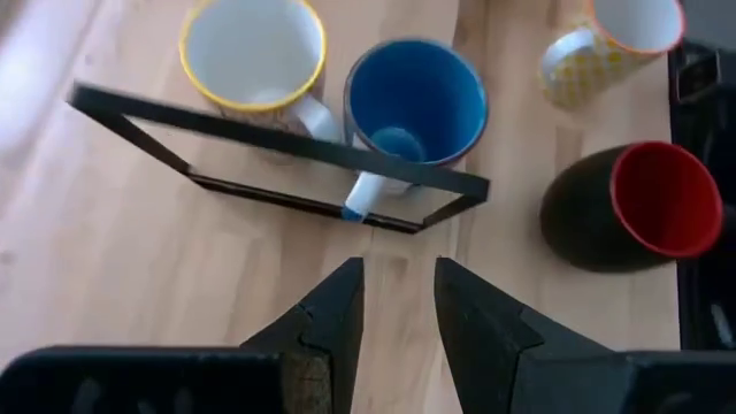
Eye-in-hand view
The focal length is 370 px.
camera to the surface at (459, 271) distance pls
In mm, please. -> 94 millimetres
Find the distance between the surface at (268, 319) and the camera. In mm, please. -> 316 millimetres
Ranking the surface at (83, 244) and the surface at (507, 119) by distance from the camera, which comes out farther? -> the surface at (507, 119)
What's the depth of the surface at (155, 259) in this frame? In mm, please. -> 318 millimetres
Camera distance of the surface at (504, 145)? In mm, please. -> 383 millimetres
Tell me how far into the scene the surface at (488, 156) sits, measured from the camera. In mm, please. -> 378 millimetres
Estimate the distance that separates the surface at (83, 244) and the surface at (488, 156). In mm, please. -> 379 millimetres
